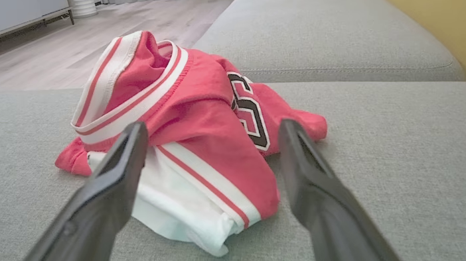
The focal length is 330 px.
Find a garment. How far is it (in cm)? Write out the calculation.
Location: (188, 130)
Edge pixels: (86, 83), (278, 198)
Size in pixels = sqrt((278 - 86)**2 + (198 - 83)**2) = 224 px
Physical size ~ 16.3 cm
Depth = focal length * physical size / size in pixels = 330 * 16.3 / 224 = 24.0 cm
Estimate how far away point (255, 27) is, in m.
0.776
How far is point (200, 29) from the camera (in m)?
2.354
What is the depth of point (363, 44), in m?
0.629
